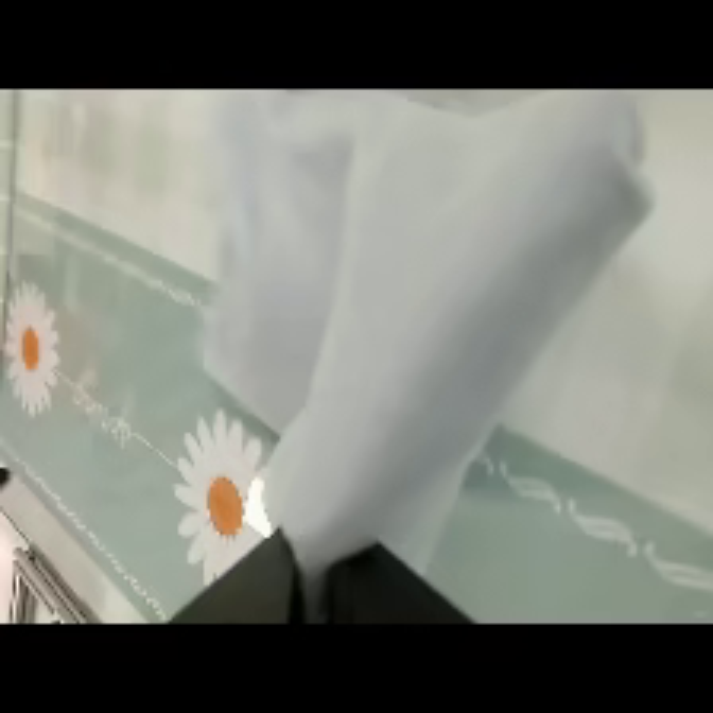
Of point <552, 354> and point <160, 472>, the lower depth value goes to point <552, 354>.
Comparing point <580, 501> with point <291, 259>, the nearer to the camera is point <580, 501>.
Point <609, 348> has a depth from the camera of 278 millimeters.
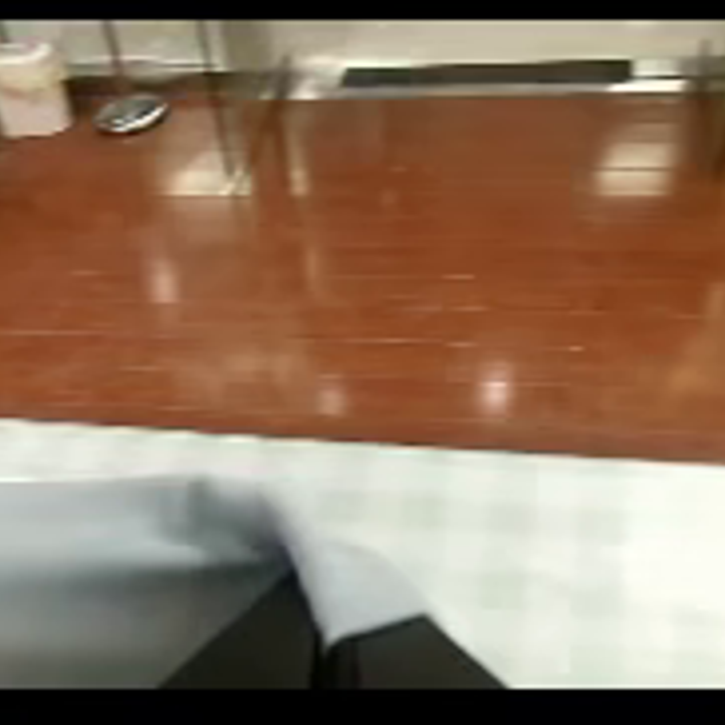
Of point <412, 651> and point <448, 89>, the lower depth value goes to point <412, 651>.
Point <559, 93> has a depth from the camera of 1211 millimeters.
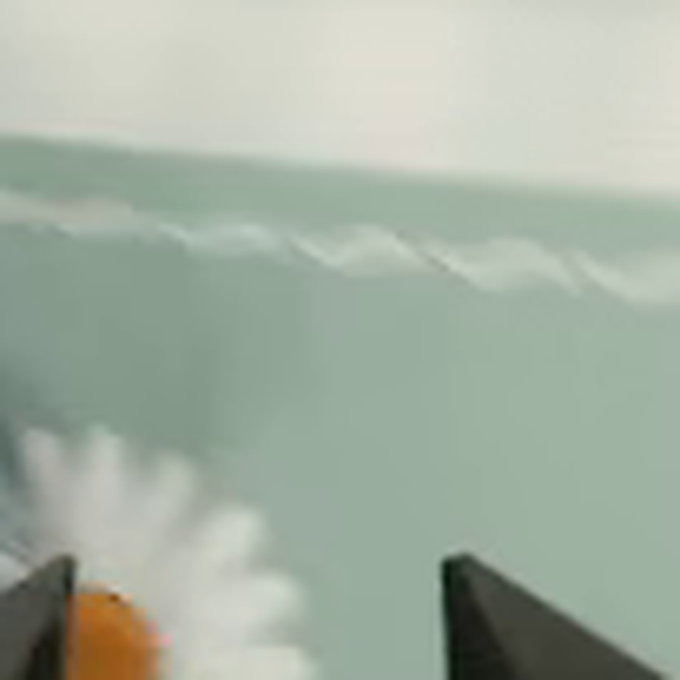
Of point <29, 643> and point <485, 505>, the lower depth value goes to point <29, 643>.
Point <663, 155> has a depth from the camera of 331 millimeters.
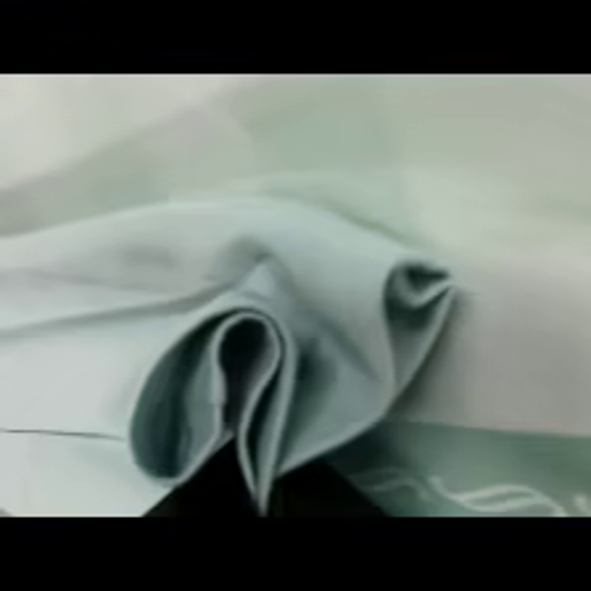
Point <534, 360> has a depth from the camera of 145 millimeters.
